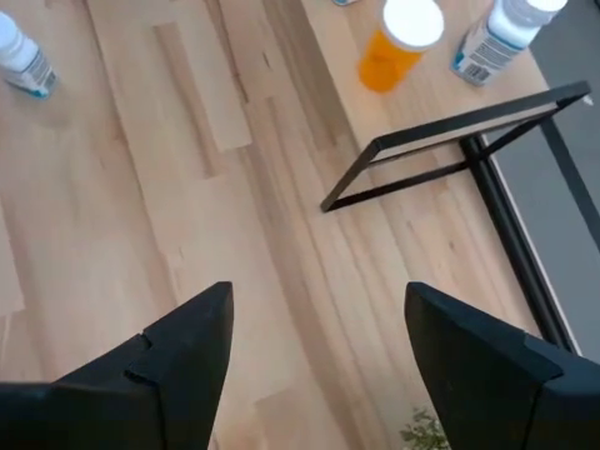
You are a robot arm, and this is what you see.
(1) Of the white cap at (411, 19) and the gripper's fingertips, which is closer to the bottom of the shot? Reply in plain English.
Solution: The gripper's fingertips are closer to the bottom edge than the white cap at (411, 19).
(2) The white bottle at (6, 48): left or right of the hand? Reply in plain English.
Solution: The lateral correction needed for the white bottle at (6, 48) is to the left.
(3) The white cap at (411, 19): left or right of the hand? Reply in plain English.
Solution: The lateral correction needed for the white cap at (411, 19) is to the right.
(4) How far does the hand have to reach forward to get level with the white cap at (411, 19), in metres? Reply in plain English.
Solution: Counting only the direction the gripper points, the white cap at (411, 19) is ahead of the jaw tips by 0.219 m.
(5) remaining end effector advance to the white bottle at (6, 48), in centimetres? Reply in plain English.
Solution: Ignoring sideways offset, the white bottle at (6, 48) is ahead of the fingertips along the gripper's axis by 31.1 cm.
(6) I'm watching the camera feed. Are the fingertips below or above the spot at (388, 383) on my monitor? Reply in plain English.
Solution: The fingertips appear above the spot at (388, 383) in the camera image.
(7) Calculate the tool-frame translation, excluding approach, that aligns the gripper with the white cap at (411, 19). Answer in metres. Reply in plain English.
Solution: In the gripper's frame, pointing the fingers straight at the white cap at (411, 19) calls for a shift of 0.077 m right and 0.093 m up.
